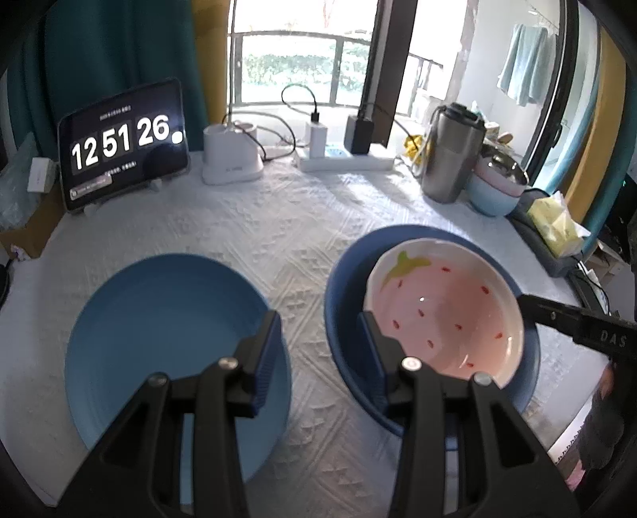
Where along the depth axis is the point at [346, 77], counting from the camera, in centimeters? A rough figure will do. roughly 160 cm
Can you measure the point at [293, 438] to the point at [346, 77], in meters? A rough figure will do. roughly 2.19 m
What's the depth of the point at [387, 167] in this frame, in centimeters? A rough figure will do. roughly 44 cm
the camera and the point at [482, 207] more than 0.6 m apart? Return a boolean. false
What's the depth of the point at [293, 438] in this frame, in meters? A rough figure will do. roughly 0.14 m
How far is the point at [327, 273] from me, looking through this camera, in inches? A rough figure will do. roughly 10 in
